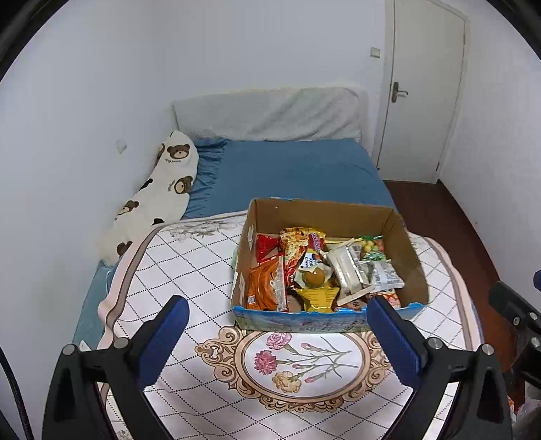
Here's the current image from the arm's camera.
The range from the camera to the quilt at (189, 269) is 43.1 cm.
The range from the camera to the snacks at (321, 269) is 39.8 cm.
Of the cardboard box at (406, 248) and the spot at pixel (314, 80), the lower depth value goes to the cardboard box at (406, 248).
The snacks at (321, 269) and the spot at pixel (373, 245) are 15.5 cm apart.
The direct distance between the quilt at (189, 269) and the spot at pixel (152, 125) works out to 125.7 cm.
